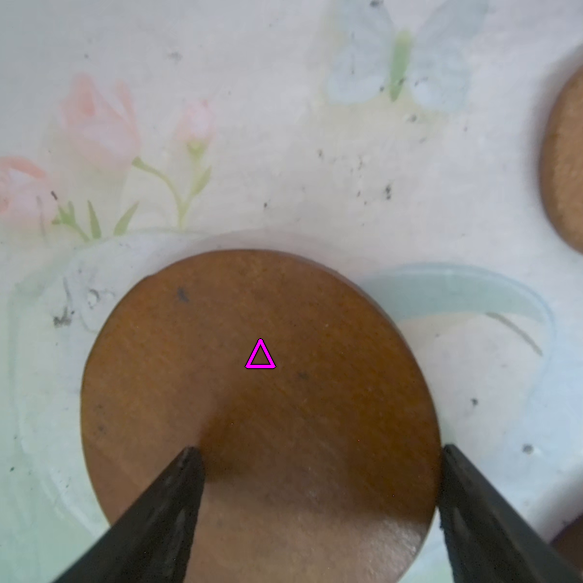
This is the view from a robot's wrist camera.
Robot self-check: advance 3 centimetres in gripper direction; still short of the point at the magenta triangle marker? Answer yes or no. No.
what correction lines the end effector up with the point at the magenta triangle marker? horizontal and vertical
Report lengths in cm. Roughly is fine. left 2, then up 3
